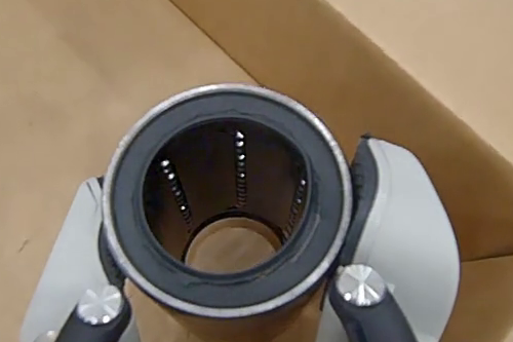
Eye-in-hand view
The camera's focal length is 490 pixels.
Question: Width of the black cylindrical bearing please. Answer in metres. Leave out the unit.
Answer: 0.052

